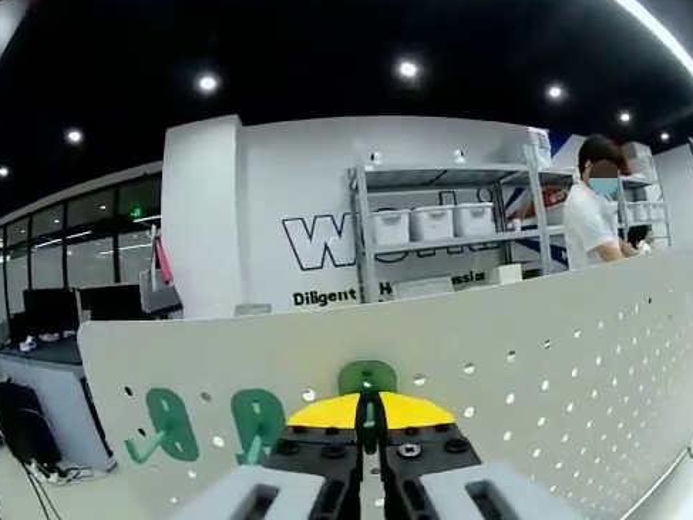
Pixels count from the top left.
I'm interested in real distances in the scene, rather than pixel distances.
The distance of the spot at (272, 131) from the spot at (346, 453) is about 2.91 m.
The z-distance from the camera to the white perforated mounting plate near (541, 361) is 0.13 m.
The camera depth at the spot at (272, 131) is 2.59 m.
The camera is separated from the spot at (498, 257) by 2.70 m.
